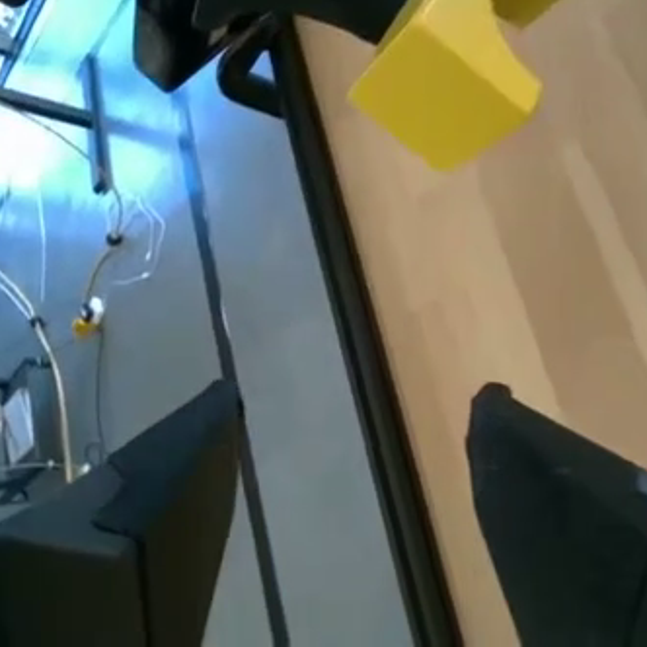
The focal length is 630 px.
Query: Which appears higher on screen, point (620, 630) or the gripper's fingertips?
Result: the gripper's fingertips
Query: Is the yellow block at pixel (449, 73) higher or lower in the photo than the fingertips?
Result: higher
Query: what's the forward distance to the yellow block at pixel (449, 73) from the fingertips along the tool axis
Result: 0.038 m
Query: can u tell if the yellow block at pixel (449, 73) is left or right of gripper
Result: right
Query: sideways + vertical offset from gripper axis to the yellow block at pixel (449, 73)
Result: right by 0.021 m, up by 0.056 m
